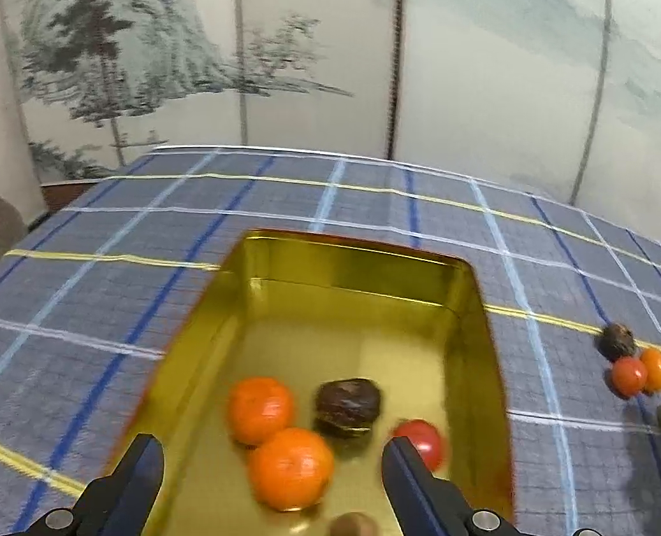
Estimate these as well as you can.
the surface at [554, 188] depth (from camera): 88 cm
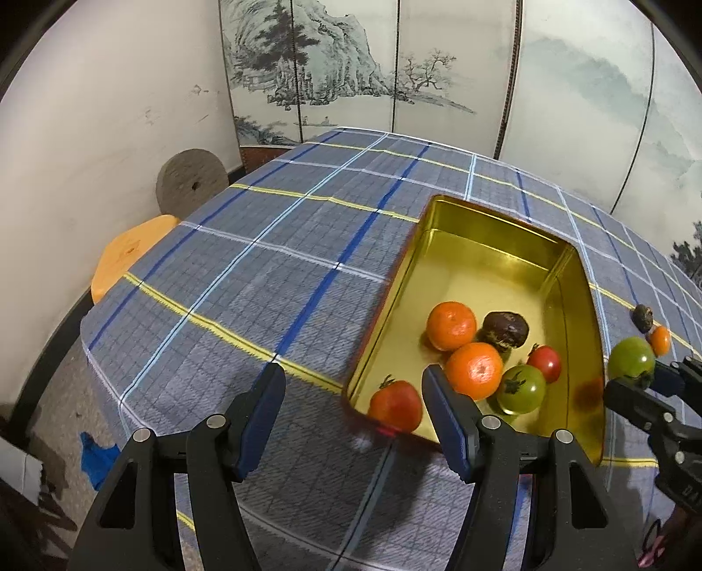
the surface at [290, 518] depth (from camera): 12 cm
